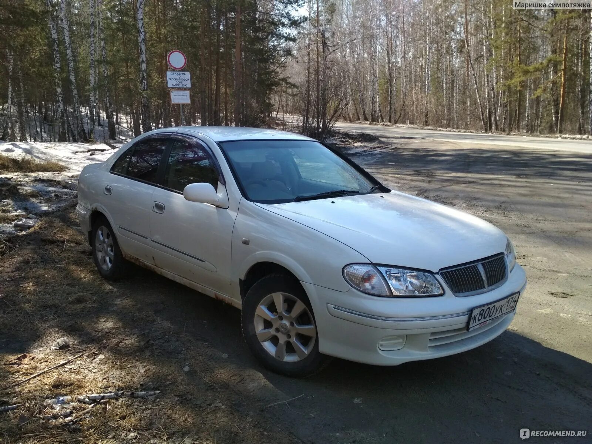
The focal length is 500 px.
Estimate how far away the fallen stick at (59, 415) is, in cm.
282.6
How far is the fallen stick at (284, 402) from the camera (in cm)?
299.8
